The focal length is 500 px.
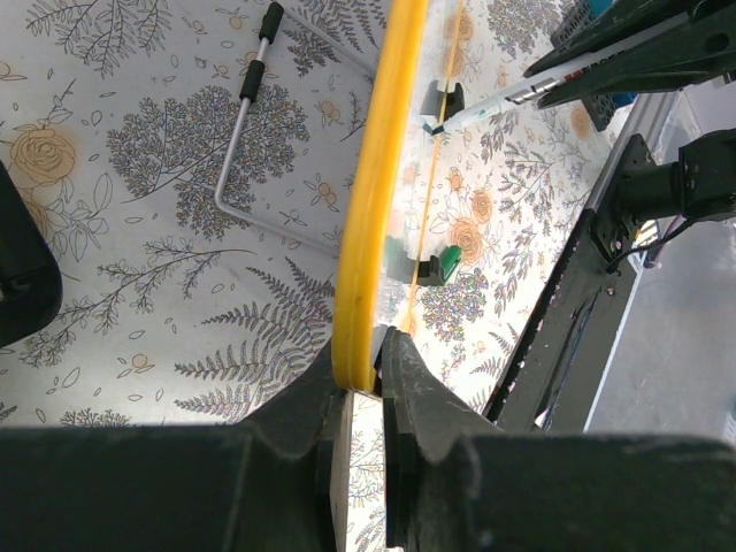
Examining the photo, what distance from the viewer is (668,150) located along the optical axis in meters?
0.72

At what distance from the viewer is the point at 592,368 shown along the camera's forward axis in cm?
53.1

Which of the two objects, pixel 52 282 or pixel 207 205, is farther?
pixel 207 205

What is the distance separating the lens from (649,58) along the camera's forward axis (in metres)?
0.21

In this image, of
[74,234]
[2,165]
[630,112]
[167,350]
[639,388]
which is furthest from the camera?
[630,112]

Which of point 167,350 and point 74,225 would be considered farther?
point 167,350

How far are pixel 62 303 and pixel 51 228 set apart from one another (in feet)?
0.12

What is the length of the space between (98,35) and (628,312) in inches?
23.22

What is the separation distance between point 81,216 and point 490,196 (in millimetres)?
334

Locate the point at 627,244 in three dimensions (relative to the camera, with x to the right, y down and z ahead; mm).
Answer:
(315, -38, 590)

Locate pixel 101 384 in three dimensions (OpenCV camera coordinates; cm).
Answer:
(-13.7, 5.6, 25.6)

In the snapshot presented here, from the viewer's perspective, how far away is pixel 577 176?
556 millimetres

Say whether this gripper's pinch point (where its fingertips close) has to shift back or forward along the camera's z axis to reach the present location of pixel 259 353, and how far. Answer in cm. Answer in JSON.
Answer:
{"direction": "forward", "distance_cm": 15.9}

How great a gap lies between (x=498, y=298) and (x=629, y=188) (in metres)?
0.27

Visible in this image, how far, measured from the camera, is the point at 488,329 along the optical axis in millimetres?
439

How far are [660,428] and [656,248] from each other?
23.3 cm

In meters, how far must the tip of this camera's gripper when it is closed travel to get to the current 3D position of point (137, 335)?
0.17

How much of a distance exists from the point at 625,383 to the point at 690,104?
0.52m

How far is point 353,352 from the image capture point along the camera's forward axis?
100 millimetres

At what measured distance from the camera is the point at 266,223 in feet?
1.05

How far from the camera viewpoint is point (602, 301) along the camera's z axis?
21.87 inches

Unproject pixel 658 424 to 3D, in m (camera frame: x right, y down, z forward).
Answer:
(0.369, 0.189, 0.611)

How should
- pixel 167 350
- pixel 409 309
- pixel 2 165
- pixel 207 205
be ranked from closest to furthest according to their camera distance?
pixel 2 165 → pixel 167 350 → pixel 207 205 → pixel 409 309

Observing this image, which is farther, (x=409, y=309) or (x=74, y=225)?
(x=409, y=309)

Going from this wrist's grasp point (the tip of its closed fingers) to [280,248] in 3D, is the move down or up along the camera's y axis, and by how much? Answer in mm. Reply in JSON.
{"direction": "up", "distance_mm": 38}

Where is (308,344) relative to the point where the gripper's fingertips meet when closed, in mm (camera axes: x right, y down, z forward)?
(-41, 25, 181)

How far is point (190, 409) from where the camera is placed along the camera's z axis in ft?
0.92
